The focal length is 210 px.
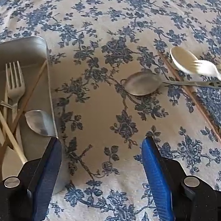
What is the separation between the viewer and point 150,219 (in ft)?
0.633

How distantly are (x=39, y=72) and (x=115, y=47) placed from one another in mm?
133

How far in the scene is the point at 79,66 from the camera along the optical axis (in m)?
0.313

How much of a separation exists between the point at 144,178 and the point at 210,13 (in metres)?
0.423

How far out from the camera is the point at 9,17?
0.402m

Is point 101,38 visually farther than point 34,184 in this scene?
Yes

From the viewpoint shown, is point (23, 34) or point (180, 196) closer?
point (180, 196)

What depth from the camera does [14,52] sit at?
281 millimetres

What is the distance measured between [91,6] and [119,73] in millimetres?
216

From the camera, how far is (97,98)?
279 mm

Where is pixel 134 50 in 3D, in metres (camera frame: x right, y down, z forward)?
(0.041, -0.098, 0.336)

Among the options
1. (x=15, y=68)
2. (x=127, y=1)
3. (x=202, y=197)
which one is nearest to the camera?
(x=202, y=197)

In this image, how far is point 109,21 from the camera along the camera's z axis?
1.271ft

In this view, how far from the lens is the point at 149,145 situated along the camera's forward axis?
0.107m

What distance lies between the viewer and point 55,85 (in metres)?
0.291

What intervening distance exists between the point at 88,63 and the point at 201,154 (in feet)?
0.686

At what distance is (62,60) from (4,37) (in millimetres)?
150

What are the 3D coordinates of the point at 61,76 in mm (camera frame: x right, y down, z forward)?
(-73, -50, 301)

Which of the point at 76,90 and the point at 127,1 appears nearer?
the point at 76,90

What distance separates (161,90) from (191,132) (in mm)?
74

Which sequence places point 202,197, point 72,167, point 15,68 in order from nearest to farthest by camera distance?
1. point 202,197
2. point 72,167
3. point 15,68

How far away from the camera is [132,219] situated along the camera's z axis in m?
0.193

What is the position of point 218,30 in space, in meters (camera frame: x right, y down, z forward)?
(0.235, -0.164, 0.383)
